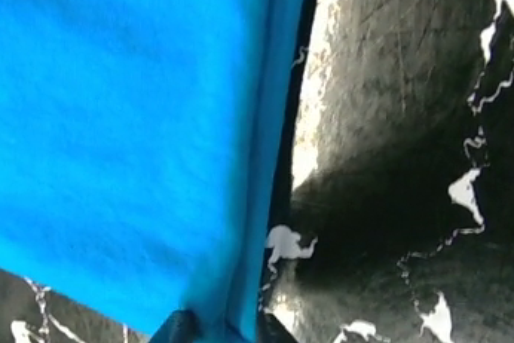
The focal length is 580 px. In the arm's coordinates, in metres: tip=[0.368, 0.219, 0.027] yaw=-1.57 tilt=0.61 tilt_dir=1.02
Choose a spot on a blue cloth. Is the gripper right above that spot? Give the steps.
Blue cloth: at (39, 72)
Where the gripper would land: (223, 322)
Error right in the image ≈ -0.050 m
Error up in the image ≈ 0.058 m
Image right, in the arm's axes = (cos(yaw), sin(yaw)) = (cos(-1.57), sin(-1.57)) = (0.001, -1.000)
Image up, in the arm's axes = (-sin(yaw), cos(yaw)) = (1.000, 0.001)
Move = error right × image right + error up × image up = -0.050 × (0.001, -1.000) + 0.058 × (1.000, 0.001) = (0.058, 0.050) m
Target = tip + move = (0.368, 0.219) + (0.058, 0.050) = (0.426, 0.269) m
Length of the move = √(0.058² + 0.050²) = 0.077 m
Lined up (within 0.02 m)? 0.077 ≥ 0.02, so no
